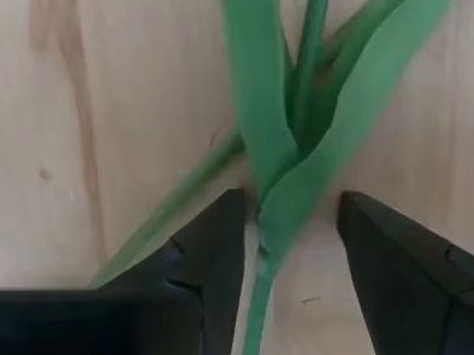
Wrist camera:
(1) Which way and how far, on each of its three axes, should the hand travel to reach the leafy green stem located at (284, 175)? No need to be exact.
Solution: Left 5 mm, up 13 mm and back 9 mm
